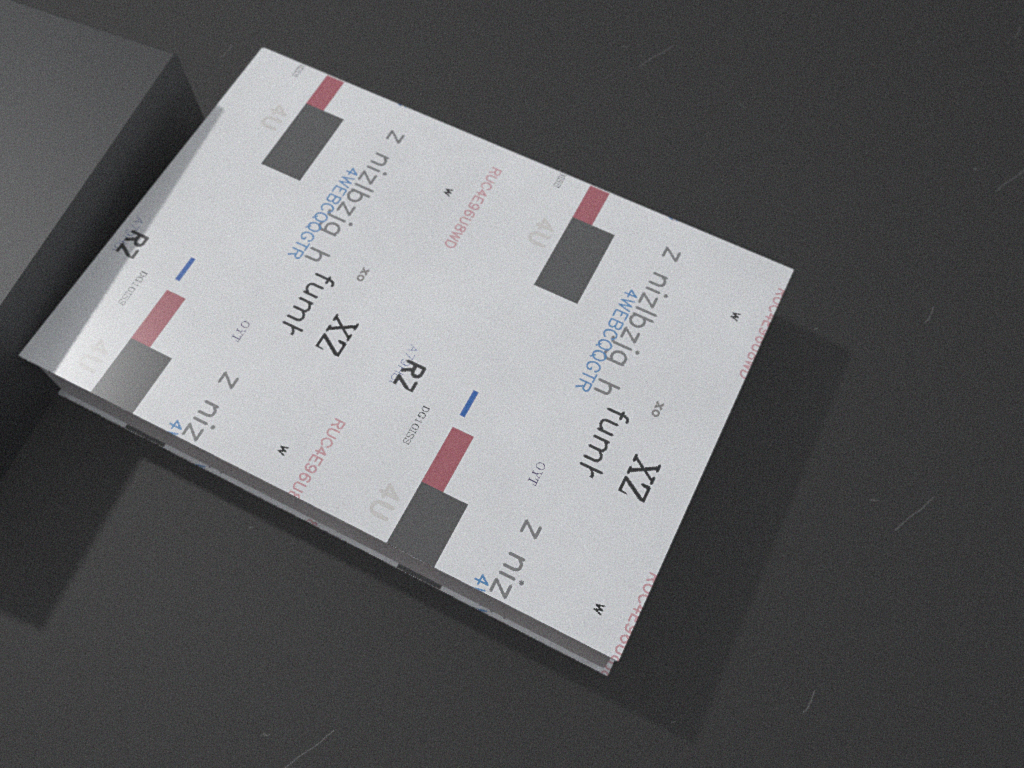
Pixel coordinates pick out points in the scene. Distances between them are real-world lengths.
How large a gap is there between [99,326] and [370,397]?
95mm

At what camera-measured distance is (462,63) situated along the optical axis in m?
0.415

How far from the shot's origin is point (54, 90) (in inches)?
13.45

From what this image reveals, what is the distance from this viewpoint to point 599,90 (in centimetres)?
41.0

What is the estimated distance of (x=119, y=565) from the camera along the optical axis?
0.327 meters

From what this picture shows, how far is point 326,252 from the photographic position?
0.339 metres

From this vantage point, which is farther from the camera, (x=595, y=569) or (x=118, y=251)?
(x=118, y=251)

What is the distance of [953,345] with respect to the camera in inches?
14.30

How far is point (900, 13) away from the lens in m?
0.429

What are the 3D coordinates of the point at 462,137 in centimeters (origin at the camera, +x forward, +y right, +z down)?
(36.0, -1.8, -9.0)

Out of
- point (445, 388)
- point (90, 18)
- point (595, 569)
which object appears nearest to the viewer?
point (595, 569)

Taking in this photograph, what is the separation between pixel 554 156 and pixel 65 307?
0.192 meters

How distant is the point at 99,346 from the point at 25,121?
84 millimetres

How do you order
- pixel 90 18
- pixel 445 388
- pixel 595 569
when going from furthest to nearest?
1. pixel 90 18
2. pixel 445 388
3. pixel 595 569

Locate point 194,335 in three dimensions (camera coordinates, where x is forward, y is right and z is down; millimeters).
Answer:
(326, -105, -16)

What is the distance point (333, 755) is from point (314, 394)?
0.370 feet

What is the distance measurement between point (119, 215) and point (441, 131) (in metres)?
0.119

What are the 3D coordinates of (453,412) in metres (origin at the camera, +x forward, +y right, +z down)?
(0.315, -0.019, 0.009)

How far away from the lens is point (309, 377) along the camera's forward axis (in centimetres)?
32.0

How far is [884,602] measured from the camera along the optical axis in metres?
0.324

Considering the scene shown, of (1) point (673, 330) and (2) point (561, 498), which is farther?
(1) point (673, 330)

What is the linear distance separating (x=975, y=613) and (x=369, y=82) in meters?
0.306
